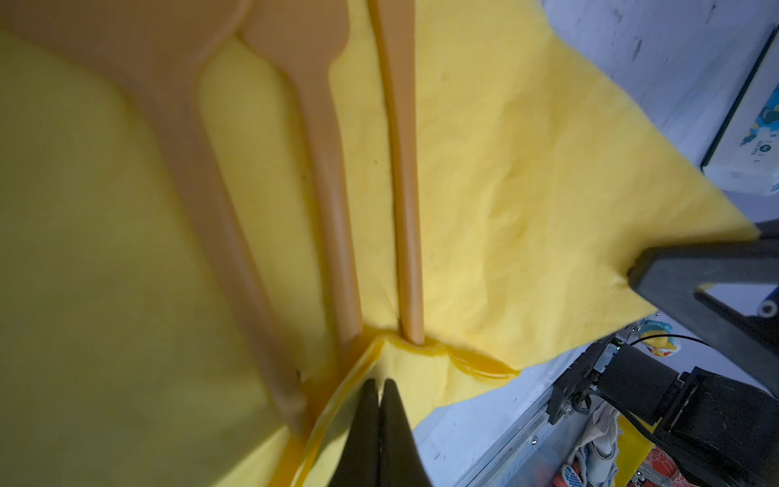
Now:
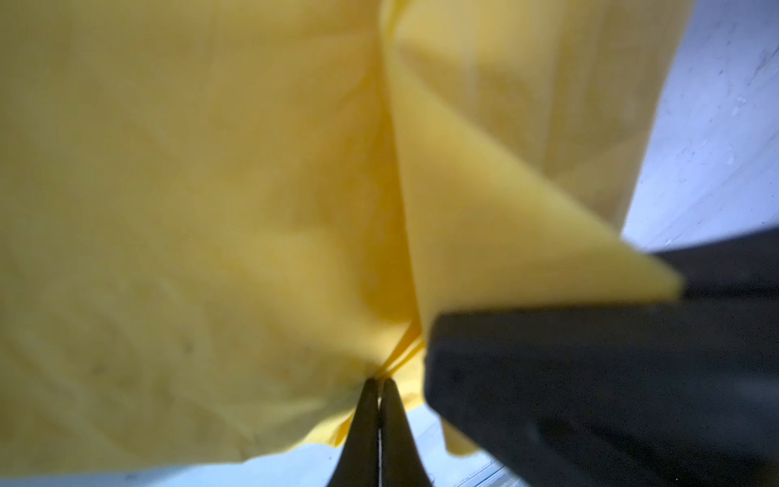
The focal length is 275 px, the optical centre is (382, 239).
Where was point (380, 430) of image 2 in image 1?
on the gripper
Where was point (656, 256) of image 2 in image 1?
moved
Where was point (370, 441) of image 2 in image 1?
on the gripper
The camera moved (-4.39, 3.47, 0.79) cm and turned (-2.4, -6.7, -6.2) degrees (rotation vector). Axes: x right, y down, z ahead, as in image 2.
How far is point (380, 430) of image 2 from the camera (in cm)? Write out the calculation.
Same point in image 1: it moves with the camera, so can't triangulate
Estimated depth ≈ 7.2 cm
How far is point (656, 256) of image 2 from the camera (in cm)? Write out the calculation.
Same point in image 1: it moved, so can't triangulate
Estimated depth ≈ 3.5 cm
